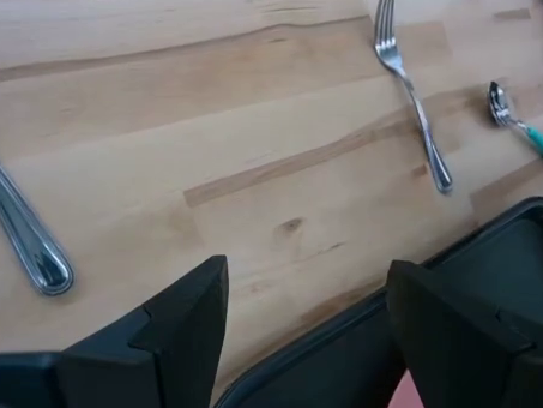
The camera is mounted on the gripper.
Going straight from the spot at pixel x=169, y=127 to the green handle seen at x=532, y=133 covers 40.0 cm.
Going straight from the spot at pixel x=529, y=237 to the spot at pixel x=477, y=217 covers 7.9 cm.
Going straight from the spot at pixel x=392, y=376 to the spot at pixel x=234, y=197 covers 18.8 cm.
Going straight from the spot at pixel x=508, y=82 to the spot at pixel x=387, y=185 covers 23.5 cm.
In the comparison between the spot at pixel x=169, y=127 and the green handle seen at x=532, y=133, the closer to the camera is the spot at pixel x=169, y=127.
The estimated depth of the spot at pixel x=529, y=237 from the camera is 40.7 cm.
